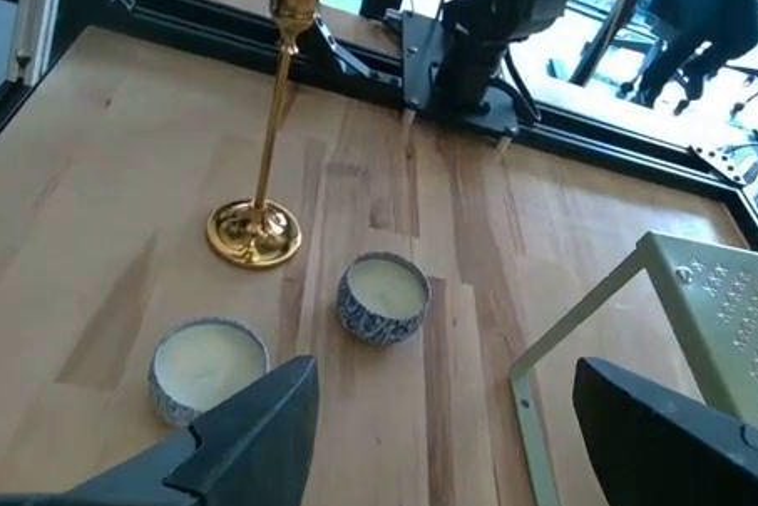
If you compare how far the round patterned cup at [385, 292] and the low round cup at [178, 407] are from the gripper's fingertips, which one is closer? the low round cup
The tall shiny gold candlestick holder at [251, 227] stays where it is. Does the round patterned cup at [385, 292] need to be moved left or right to reach it? left
For reaching the low round cup at [178, 407], does the tall shiny gold candlestick holder at [251, 227] go up or down in the picture? down
Determine whether a 600 millimeters forward translation of the gripper moves the fingertips beyond the point level with the tall shiny gold candlestick holder at [251, 227]. (yes/no) yes
